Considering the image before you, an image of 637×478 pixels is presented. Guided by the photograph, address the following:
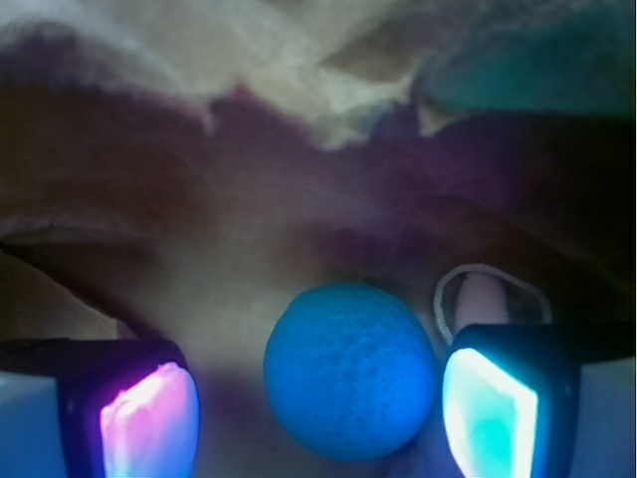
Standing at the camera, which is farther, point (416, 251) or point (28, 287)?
point (28, 287)

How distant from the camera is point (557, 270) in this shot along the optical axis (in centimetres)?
7.8

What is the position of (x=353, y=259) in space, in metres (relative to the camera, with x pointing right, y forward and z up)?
(0.015, 0.095, -0.004)

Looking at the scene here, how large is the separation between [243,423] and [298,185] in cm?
7.1

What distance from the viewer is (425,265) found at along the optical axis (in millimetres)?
89

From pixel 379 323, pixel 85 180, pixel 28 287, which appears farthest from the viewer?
pixel 28 287

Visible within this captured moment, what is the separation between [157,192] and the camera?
0.313 feet

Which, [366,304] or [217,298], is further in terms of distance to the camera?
[217,298]

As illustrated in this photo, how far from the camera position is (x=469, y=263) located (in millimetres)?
84

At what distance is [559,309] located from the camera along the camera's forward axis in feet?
0.259

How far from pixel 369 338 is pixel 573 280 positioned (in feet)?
0.185

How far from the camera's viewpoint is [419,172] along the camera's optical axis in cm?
7.9

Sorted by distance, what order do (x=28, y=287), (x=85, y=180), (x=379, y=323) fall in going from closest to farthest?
(x=379, y=323), (x=85, y=180), (x=28, y=287)

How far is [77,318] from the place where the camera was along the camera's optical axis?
10.9 cm

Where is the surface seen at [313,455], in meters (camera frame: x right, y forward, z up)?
(0.003, 0.091, -0.060)

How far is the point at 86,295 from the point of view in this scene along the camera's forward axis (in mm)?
111

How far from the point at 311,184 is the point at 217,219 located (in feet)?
0.103

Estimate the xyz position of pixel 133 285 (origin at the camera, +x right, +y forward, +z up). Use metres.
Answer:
(-0.057, 0.110, -0.014)

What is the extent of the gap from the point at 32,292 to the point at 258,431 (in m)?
0.096

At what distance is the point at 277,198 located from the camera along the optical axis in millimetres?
91

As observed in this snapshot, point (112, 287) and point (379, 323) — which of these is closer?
point (379, 323)

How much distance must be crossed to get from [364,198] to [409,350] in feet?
0.129
